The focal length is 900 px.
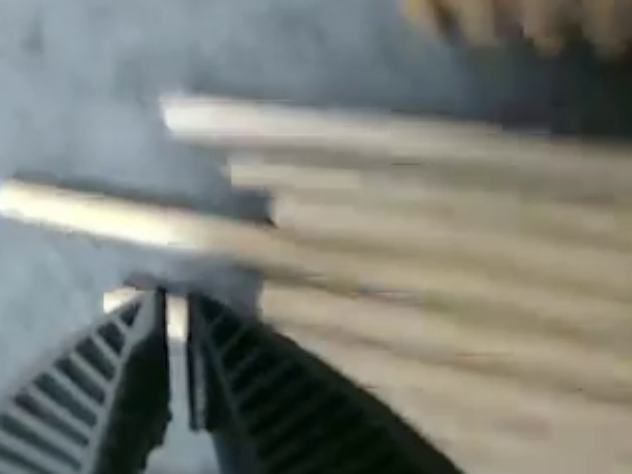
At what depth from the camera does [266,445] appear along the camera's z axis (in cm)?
9.4

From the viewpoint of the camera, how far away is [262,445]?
0.308ft

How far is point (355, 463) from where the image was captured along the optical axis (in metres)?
0.09

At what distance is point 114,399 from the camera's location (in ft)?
0.33

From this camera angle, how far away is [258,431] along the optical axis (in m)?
0.10

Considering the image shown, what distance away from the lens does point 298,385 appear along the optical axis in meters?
0.10

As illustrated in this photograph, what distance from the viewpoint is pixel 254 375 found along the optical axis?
10.5 cm
